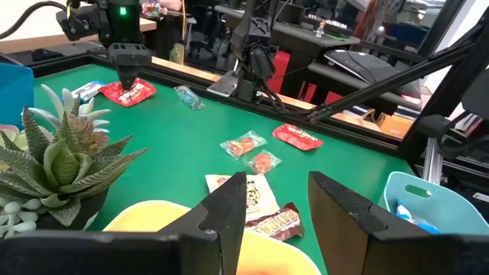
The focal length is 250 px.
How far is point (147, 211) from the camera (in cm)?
19.2
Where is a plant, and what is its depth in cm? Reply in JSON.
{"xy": [58, 176], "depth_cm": 15.8}
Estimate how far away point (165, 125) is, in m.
0.404
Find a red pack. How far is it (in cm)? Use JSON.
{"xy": [287, 133], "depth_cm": 47.1}
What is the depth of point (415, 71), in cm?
43.7
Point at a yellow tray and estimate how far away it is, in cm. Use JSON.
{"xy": [269, 257], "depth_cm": 19.4}
